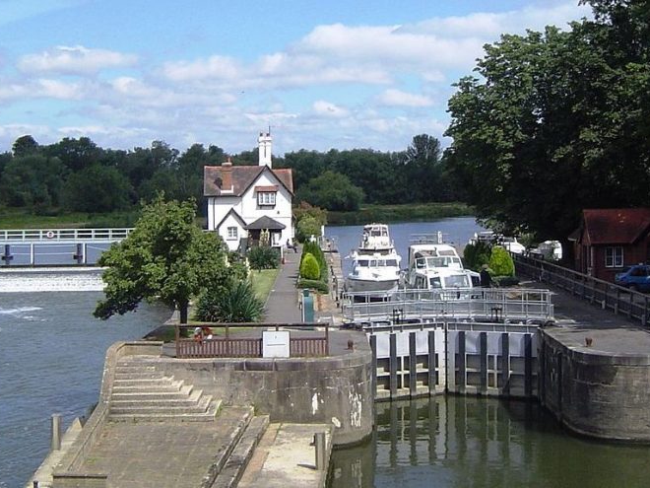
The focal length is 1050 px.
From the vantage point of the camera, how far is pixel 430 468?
85.8 ft

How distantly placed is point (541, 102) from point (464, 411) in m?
21.4

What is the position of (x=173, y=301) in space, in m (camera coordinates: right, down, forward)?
(-4.36, 1.65, 30.28)

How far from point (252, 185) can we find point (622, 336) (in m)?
51.3

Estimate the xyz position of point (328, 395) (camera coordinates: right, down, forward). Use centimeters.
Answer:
(9, 382, 2649)

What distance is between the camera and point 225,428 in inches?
944

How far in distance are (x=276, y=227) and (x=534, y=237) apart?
87.2ft

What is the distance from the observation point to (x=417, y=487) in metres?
24.6

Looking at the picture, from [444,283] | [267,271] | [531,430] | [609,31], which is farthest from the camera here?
[267,271]

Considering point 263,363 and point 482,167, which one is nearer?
point 263,363

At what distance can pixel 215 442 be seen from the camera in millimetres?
22794

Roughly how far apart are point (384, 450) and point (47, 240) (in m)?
51.8

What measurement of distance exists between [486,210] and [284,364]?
29959 millimetres

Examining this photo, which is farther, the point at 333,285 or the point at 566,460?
the point at 333,285

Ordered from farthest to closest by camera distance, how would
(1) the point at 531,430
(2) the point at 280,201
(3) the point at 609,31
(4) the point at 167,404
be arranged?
1. (2) the point at 280,201
2. (3) the point at 609,31
3. (1) the point at 531,430
4. (4) the point at 167,404

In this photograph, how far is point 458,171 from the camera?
55084 mm

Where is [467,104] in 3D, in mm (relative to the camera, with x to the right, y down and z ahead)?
(6729, -6569, 49984)

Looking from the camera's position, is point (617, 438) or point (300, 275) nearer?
point (617, 438)

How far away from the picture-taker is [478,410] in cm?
3147

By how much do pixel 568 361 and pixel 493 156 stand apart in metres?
21.9

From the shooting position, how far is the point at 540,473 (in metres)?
25.4

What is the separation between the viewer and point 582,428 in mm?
27508

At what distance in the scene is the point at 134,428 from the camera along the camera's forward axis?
23765 millimetres
